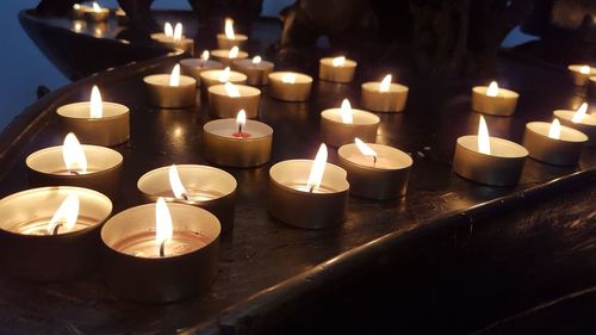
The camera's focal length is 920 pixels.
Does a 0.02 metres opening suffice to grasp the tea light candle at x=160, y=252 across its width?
nope
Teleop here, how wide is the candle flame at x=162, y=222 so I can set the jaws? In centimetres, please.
0.5 centimetres
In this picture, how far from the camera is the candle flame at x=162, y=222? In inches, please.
12.0 inches
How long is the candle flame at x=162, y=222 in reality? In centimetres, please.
1.5 centimetres
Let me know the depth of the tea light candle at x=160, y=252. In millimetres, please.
293 millimetres
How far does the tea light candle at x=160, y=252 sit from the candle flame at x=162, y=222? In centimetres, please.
1.4 centimetres
